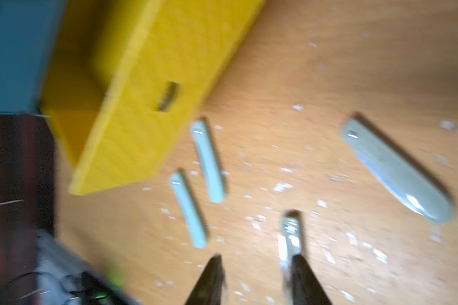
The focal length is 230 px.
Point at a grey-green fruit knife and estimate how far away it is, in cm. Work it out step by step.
Pixel: (397, 172)
Edges: (385, 187), (407, 161)
Apparent span = sqrt((407 - 385)**2 + (187 - 161)**2) = 34 px
Actual span ~ 2.6 cm
Distance = focal length * actual span / apparent span = 230 * 2.6 / 34 = 17.6 cm
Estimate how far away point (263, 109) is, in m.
0.252
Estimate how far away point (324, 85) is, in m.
0.218
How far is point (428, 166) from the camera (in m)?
0.180
